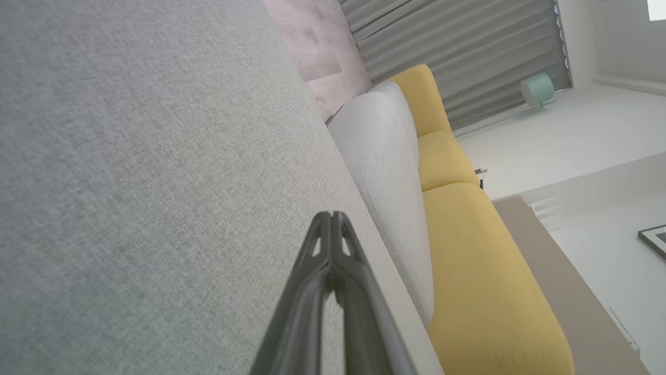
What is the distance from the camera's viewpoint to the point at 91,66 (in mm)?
124

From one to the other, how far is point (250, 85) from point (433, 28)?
141.12 inches

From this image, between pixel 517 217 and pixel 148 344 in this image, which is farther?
pixel 517 217

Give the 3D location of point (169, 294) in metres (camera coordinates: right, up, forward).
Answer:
(-0.074, -0.049, 0.122)

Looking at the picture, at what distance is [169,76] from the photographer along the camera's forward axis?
0.163 metres

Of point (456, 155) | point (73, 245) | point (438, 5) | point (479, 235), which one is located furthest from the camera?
point (438, 5)

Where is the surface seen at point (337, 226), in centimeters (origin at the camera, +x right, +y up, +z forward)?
(0.1, -1.3, 9.2)

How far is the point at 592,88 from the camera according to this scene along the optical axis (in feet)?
9.262

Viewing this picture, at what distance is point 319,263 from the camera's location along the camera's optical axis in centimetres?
7.7

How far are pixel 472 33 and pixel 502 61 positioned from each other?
1.489 ft

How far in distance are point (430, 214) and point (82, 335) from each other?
1498 millimetres

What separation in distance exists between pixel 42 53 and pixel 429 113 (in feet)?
9.434

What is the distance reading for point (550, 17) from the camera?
113.26 inches

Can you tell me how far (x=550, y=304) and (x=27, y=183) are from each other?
1469mm

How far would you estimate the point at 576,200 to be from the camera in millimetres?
1729

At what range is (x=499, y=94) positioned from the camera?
3.273m

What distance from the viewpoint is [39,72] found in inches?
4.14

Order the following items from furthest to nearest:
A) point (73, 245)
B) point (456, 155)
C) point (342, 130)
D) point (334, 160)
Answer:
point (456, 155), point (342, 130), point (334, 160), point (73, 245)

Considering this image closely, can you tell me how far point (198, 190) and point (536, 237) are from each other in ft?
5.666

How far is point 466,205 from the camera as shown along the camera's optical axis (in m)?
1.401

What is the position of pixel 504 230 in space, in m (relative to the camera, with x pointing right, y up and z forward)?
(0.746, -0.187, 1.198)

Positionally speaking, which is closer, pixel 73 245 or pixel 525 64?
pixel 73 245

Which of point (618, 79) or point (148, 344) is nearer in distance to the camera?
point (148, 344)
